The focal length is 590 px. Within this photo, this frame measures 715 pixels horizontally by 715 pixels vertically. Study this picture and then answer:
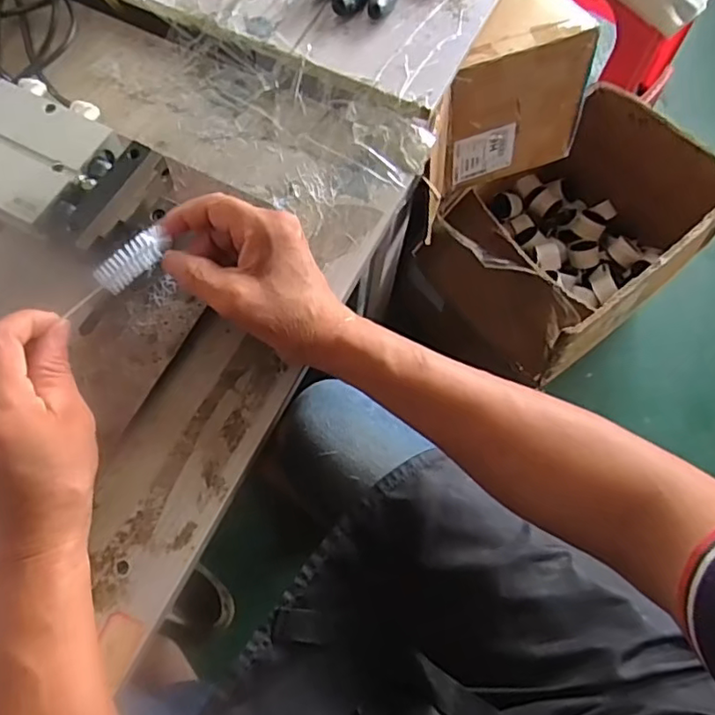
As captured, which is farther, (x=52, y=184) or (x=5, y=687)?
(x=52, y=184)

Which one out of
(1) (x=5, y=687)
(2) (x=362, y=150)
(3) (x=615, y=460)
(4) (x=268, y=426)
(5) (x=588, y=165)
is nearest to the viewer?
(1) (x=5, y=687)

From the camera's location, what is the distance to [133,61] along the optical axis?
0.520m

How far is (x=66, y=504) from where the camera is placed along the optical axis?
0.330 metres

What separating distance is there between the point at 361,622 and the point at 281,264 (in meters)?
0.326

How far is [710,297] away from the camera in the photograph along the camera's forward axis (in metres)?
1.271

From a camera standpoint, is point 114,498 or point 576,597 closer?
point 114,498

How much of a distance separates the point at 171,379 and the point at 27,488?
12.6 cm

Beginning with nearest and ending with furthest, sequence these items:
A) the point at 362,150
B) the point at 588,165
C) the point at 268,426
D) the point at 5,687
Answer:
the point at 5,687 < the point at 268,426 < the point at 362,150 < the point at 588,165

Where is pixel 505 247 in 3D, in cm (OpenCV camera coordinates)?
(22.4, -16.8, 89.3)

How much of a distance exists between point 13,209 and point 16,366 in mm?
159

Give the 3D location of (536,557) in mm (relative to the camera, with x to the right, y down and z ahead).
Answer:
(145, 162, 506)

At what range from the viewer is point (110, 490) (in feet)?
1.299

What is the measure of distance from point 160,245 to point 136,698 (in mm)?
785

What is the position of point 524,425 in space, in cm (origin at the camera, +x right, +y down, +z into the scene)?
(10.3, 4.1, 37.5)

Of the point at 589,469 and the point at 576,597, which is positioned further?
the point at 576,597

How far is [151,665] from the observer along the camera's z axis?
0.915 meters

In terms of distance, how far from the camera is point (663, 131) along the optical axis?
964 millimetres

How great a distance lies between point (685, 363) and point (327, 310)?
3.589 feet

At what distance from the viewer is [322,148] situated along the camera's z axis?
49.1cm

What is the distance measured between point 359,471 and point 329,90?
0.341m

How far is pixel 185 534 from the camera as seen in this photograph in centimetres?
38.8

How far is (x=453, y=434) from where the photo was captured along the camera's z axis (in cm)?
39.7
